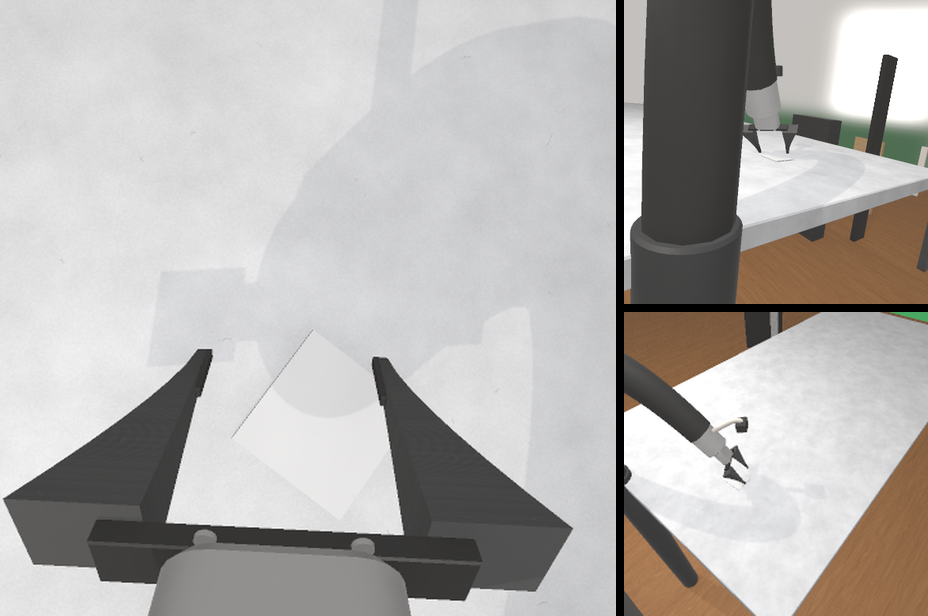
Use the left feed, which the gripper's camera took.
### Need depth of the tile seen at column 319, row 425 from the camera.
approximately 6.8 inches

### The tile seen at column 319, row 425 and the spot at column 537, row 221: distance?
approximately 5.2 inches

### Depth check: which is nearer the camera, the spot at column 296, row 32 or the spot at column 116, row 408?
the spot at column 116, row 408

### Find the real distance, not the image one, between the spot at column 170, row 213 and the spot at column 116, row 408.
approximately 3.1 inches

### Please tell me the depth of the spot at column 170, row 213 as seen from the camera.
approximately 6.8 inches

